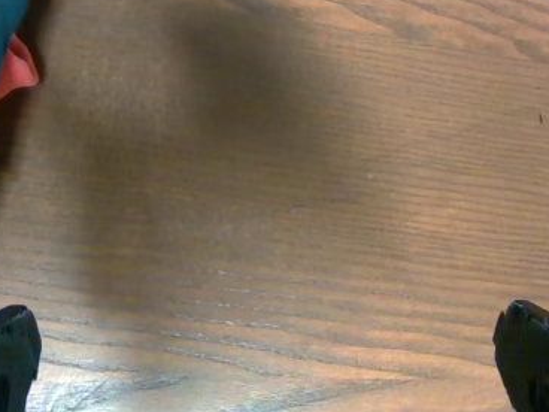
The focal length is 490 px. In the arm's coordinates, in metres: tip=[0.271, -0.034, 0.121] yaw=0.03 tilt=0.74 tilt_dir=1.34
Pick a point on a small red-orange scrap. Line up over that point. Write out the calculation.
Small red-orange scrap: pixel (14, 66)
Where the gripper would land: (199, 303)
Offset right in the image ≈ -0.084 m
Offset up in the image ≈ 0.096 m
Image right, in the arm's axes = (cos(yaw), sin(yaw)) = (cos(0.03), sin(0.03)) = (1.000, 0.030)
Image up, in the arm's axes = (-sin(yaw), cos(yaw)) = (-0.030, 1.000)
Move = offset right * image right + offset up * image up = -0.084 * (1.000, 0.030) + 0.096 * (-0.030, 1.000) = (-0.087, 0.093) m
New position = tip + move = (0.271, -0.034) + (-0.087, 0.093) = (0.184, 0.059) m
Length of the move = sqrt((-0.087)^2 + 0.093^2) = 0.127 m
Lined up before moving (within 0.02 m)? 0.127 >= 0.02, so no
